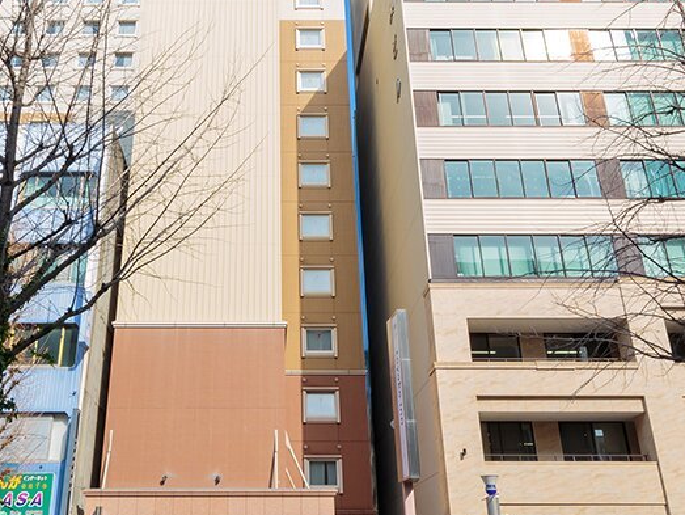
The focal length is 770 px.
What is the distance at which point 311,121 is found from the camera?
39.8m

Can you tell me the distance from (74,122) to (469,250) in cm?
1974

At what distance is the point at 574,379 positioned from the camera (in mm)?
28297

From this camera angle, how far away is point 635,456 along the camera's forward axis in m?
29.7

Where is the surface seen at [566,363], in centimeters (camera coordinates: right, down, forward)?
(756, 344, 2838)

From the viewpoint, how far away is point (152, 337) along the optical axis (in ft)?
104

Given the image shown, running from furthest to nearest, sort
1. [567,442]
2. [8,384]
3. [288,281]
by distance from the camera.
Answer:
[288,281] → [567,442] → [8,384]

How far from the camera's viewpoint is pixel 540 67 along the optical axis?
32183mm

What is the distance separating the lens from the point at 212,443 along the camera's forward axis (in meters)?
30.4

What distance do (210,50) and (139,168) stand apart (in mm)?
11638

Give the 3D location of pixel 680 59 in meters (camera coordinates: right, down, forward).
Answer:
(6.80, -4.08, 16.00)

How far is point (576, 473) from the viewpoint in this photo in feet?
90.6

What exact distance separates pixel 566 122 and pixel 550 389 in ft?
34.4

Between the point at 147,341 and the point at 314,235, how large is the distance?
10.2m

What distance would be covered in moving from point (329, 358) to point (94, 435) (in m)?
10.7

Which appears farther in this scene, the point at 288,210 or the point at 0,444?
the point at 288,210

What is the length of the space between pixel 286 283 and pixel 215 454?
29.5 ft

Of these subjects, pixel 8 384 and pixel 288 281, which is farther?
pixel 288 281

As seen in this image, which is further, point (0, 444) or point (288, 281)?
point (288, 281)

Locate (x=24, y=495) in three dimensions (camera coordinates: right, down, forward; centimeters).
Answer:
(-1151, 845, 2809)

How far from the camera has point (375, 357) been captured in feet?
139

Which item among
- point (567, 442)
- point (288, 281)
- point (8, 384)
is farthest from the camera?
point (288, 281)

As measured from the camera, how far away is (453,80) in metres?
31.9
